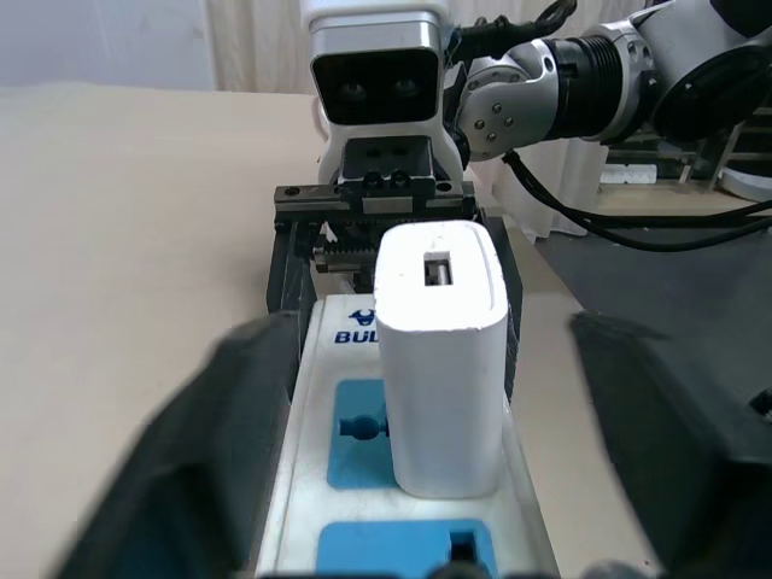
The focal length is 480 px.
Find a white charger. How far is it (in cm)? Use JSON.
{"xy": [440, 290], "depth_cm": 8.7}
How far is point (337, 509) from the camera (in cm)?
9.1
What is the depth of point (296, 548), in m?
0.086
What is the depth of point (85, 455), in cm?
14.7
